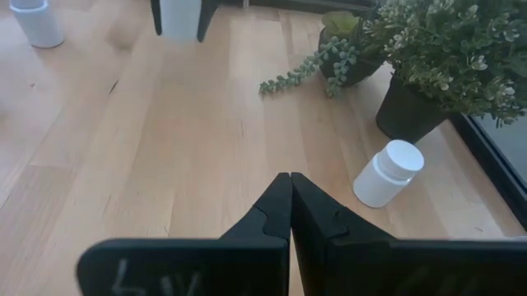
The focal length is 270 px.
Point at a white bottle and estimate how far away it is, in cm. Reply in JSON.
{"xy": [396, 164], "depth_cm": 23.8}
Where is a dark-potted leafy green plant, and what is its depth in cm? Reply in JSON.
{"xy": [456, 40], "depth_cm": 21.7}
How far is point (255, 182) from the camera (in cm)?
28.3
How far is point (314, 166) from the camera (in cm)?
30.8
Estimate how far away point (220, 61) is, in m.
0.405
